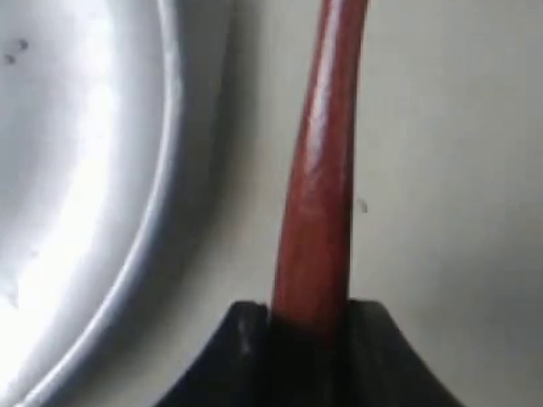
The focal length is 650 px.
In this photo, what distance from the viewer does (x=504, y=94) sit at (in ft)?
0.558

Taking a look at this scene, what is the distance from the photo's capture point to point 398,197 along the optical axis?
0.568 ft

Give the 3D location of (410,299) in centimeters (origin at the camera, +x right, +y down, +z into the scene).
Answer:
(3.9, 2.7, 18.0)

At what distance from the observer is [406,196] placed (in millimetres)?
173

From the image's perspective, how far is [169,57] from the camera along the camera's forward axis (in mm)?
144

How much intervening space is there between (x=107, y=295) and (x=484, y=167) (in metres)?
0.102

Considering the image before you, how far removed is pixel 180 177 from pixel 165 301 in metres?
0.033

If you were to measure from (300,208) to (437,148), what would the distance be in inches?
3.04

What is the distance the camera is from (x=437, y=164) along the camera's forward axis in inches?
6.78

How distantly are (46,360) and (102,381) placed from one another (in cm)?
2.1

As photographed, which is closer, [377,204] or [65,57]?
[65,57]

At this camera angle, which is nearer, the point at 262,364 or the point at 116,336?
the point at 262,364

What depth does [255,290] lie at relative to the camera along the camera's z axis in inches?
6.85

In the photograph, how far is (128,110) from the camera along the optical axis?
0.151 m

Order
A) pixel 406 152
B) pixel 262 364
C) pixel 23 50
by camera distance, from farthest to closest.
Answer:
pixel 406 152
pixel 23 50
pixel 262 364

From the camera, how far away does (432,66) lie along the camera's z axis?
0.166m

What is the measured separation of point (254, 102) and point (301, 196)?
0.062 metres

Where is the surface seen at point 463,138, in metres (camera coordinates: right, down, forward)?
(0.051, -0.018, 0.172)

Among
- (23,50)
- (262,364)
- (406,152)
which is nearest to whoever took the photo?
(262,364)

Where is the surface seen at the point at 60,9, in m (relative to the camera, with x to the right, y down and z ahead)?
(-0.047, -0.043, 0.148)

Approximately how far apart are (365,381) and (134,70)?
0.091 m

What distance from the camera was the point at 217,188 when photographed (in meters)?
0.166

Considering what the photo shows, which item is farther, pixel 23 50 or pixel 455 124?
pixel 455 124
